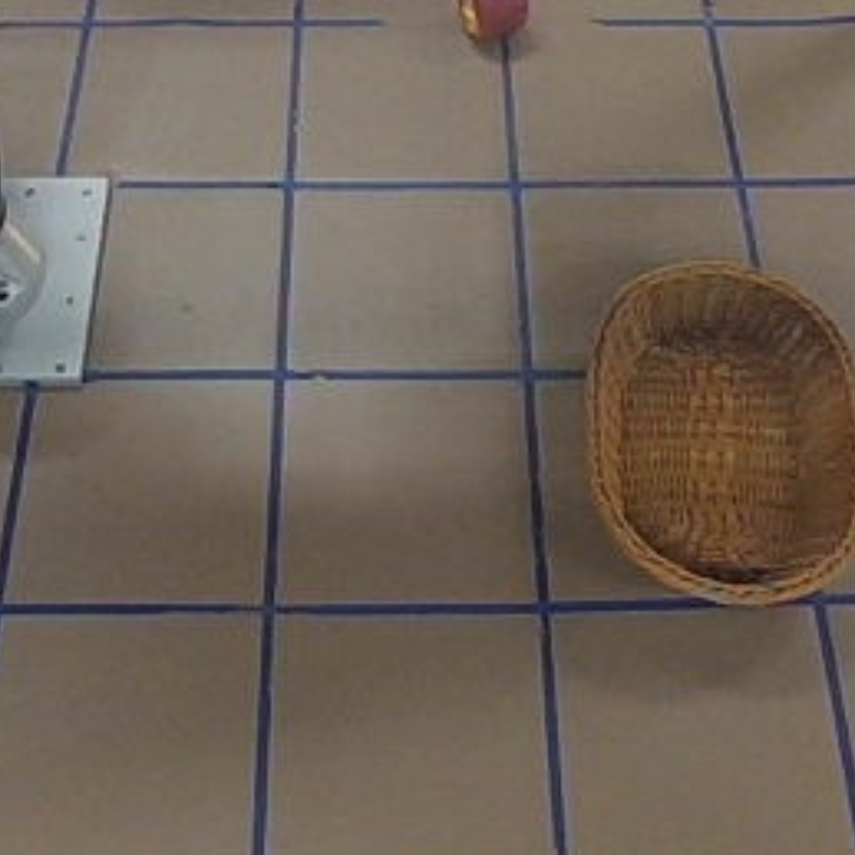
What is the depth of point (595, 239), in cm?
126.1
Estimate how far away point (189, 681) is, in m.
1.03
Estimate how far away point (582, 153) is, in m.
1.32
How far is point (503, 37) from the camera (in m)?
1.40
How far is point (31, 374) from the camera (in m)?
1.18
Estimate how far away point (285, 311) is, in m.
1.22
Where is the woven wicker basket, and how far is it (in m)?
(731, 434), 1.124 m
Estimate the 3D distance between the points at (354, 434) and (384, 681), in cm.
24.1
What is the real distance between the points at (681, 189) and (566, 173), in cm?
12.4
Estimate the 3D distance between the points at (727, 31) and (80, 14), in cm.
75.6
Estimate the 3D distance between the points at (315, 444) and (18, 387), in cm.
29.6
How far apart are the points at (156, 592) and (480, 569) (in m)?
0.29
